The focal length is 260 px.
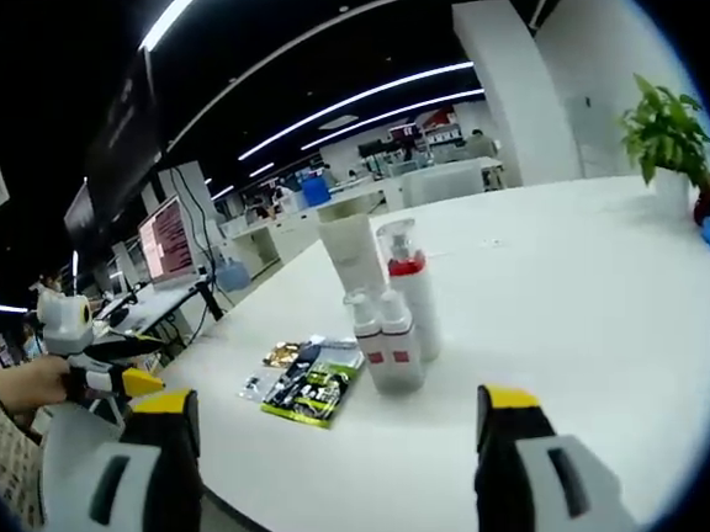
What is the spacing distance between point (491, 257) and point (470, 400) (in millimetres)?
332

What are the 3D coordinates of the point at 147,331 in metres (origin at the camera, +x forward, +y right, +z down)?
(0.410, -0.444, 0.139)

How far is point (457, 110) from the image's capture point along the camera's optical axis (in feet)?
15.07

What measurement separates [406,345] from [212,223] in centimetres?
418.1

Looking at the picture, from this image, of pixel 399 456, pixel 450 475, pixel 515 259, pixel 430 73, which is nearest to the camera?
pixel 450 475

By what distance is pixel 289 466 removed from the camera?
0.20 metres

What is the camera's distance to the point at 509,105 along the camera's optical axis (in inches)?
70.78

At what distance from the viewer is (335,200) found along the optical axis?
9.499 ft

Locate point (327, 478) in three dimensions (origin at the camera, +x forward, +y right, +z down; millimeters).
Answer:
(178, -22, 196)

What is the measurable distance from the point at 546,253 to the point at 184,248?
32.99 inches

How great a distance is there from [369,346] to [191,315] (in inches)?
83.37

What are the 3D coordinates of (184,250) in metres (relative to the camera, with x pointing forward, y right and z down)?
(0.576, -0.449, -0.045)

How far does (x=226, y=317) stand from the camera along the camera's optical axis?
64.8 cm

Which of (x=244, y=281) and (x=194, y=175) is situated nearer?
(x=244, y=281)

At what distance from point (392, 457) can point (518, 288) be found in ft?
1.00

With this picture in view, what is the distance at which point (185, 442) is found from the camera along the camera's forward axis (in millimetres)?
59

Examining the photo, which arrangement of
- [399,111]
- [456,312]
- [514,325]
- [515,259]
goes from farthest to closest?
1. [399,111]
2. [515,259]
3. [456,312]
4. [514,325]

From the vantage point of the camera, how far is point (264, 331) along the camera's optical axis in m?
0.50

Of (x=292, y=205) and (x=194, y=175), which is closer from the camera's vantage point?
(x=292, y=205)

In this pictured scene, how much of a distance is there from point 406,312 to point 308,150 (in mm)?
5625

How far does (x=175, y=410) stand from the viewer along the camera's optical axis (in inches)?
2.71

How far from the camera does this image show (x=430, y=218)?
867mm

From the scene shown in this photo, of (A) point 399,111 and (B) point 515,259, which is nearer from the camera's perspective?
(B) point 515,259
